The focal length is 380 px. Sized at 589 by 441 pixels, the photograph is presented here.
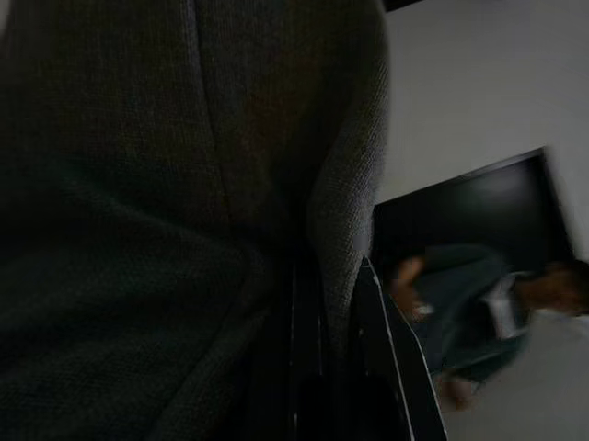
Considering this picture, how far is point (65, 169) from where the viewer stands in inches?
3.56

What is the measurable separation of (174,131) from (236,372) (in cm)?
5.7

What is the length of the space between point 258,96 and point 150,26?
0.097 ft

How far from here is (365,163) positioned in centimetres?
8.3

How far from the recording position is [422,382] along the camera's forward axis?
64 mm

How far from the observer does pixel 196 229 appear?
0.314ft

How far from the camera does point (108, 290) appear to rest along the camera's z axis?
86 mm

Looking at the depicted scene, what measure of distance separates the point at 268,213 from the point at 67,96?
5.5 centimetres

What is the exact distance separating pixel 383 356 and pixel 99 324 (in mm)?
62

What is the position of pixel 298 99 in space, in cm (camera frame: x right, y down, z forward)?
(0.1, -3.3, 10.3)

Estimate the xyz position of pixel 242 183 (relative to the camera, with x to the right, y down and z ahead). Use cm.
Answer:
(-1.3, -0.9, 9.5)

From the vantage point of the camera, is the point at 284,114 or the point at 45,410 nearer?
the point at 45,410

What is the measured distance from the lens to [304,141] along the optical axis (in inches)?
4.07

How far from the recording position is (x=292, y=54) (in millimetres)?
101

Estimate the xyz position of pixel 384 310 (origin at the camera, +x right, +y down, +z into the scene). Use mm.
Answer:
(17, 18, 73)

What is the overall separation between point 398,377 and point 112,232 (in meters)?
0.071

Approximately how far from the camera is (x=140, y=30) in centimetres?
8.8

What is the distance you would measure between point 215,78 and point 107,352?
2.71 inches

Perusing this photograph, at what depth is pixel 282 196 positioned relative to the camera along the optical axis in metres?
0.100

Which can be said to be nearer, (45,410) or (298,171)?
(45,410)

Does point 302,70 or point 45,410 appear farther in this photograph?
point 302,70
